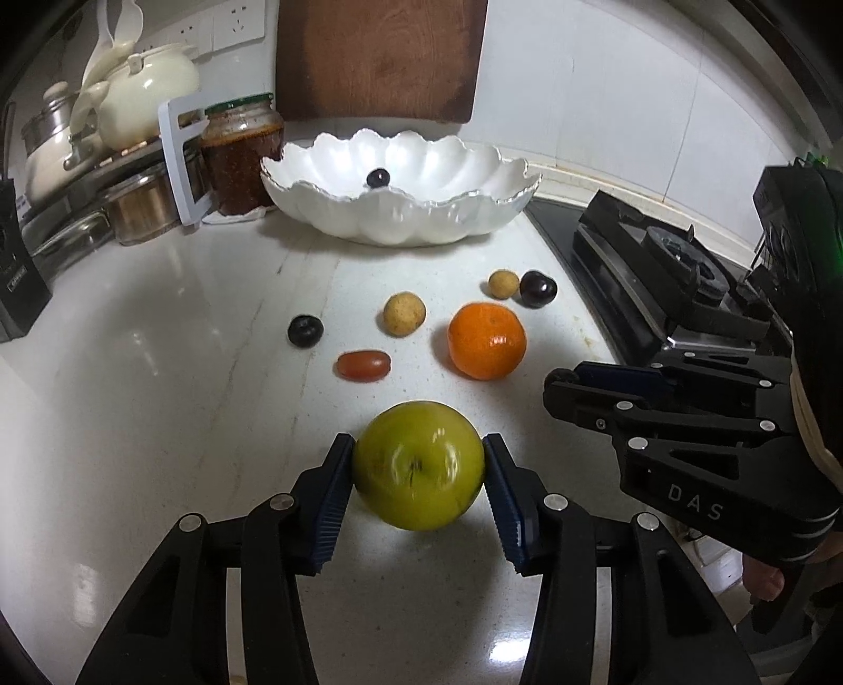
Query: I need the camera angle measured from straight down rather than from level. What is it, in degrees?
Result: 44
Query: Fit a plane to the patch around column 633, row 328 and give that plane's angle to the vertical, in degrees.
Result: 89
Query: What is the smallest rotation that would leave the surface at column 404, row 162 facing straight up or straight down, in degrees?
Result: 48
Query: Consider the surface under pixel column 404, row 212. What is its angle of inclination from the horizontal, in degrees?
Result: 65
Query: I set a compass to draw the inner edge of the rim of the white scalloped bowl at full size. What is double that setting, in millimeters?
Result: 271
